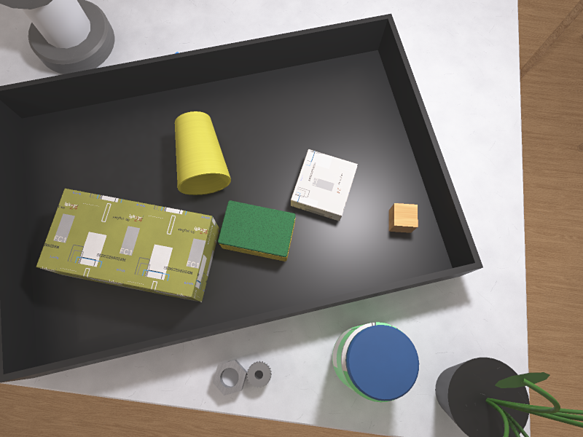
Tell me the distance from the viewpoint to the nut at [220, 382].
approximately 0.546 m

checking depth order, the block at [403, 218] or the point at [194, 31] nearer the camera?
the block at [403, 218]

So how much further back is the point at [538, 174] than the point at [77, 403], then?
approximately 0.254 m

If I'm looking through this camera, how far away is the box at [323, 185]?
approximately 0.612 m

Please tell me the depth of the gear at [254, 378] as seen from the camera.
approximately 0.546 m

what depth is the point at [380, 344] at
approximately 0.460 m

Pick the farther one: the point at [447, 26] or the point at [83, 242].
the point at [447, 26]

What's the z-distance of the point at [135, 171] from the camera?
approximately 0.645 m

